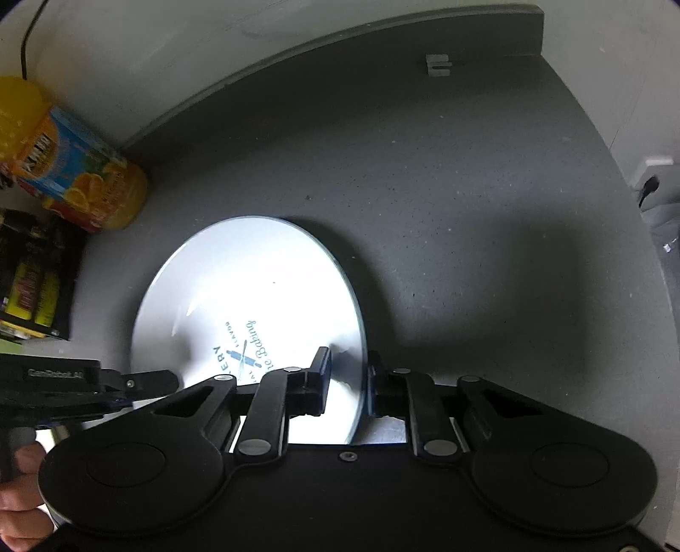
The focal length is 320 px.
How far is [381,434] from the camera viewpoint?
140 mm

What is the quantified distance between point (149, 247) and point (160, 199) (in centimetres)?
5.3

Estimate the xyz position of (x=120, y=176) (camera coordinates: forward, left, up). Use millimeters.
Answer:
(246, 234, 106)

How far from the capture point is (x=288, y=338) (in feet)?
0.512

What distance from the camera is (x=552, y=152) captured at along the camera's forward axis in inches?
6.33

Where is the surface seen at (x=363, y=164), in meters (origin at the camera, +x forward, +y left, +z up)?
(0.201, -0.009, 0.077)

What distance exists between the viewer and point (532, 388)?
130 mm

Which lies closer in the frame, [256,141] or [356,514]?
[356,514]

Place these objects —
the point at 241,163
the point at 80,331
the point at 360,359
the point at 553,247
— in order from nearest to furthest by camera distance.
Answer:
the point at 360,359 → the point at 553,247 → the point at 241,163 → the point at 80,331

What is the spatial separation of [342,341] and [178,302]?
112mm

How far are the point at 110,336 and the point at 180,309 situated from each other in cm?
14.6

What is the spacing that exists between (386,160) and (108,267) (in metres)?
0.308

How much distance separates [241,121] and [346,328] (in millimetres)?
235

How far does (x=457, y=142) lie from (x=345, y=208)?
0.086m

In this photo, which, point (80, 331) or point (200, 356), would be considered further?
point (80, 331)

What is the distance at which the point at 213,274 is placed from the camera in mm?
175

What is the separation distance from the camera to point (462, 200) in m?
0.171

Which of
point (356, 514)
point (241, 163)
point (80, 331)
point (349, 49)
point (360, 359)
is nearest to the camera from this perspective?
point (356, 514)

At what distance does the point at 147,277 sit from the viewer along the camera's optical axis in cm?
24.1

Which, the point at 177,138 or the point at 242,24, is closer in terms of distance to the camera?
the point at 242,24

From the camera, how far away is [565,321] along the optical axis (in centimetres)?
13.4

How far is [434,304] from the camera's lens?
159mm

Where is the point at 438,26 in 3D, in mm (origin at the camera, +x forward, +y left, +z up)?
(178, -69, 196)
